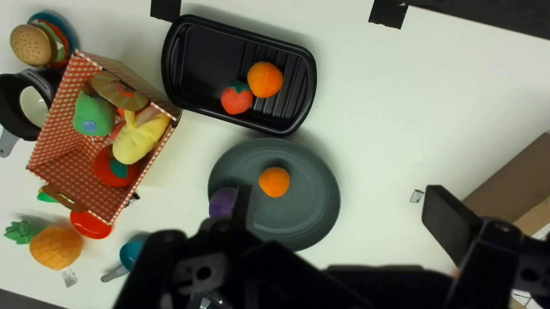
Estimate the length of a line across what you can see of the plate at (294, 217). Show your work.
True span ≈ 24.4 cm
Edges: (228, 150), (330, 229)
Span in pixels = √((330 − 228)² + (229 − 150)²) = 129 px
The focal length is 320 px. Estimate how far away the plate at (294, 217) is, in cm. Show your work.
Depth = focal length × true span / span in pixels = 320 × 24.4 / 129 = 60.5 cm
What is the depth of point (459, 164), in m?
0.548
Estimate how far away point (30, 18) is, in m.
0.542
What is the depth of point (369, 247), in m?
0.647
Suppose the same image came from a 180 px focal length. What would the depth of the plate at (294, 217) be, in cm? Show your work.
Depth = focal length × true span / span in pixels = 180 × 24.4 / 129 = 34.0 cm
